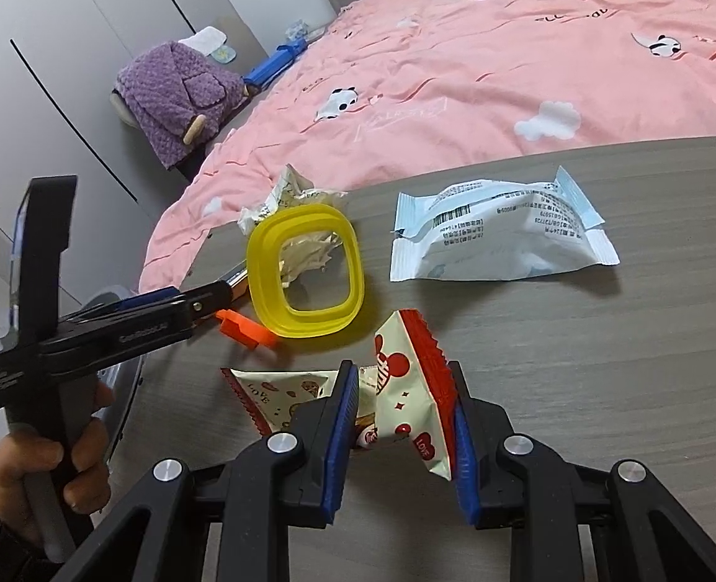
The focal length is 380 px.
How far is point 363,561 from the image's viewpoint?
0.14 m

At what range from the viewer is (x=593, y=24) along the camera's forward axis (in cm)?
43.0

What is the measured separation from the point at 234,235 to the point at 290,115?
1.682 feet

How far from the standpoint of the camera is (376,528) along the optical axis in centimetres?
14.2

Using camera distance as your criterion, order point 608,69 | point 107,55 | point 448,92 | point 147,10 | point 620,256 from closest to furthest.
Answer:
point 620,256
point 608,69
point 448,92
point 107,55
point 147,10

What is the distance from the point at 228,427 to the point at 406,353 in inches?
5.87

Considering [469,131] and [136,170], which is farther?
[136,170]

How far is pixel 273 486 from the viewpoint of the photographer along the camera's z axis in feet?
0.22

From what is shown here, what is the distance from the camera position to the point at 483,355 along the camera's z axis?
166 millimetres

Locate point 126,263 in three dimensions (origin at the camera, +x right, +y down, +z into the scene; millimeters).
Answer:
(-965, -103, 1373)

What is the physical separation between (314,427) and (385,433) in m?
0.03

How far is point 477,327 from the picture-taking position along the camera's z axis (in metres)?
0.18

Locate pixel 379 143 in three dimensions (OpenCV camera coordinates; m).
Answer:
(0.026, -0.194, 0.477)

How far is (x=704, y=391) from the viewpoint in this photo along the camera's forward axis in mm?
102

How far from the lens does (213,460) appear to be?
20.5 cm

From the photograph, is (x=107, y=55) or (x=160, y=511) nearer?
(x=160, y=511)

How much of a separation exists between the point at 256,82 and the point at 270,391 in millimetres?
1678
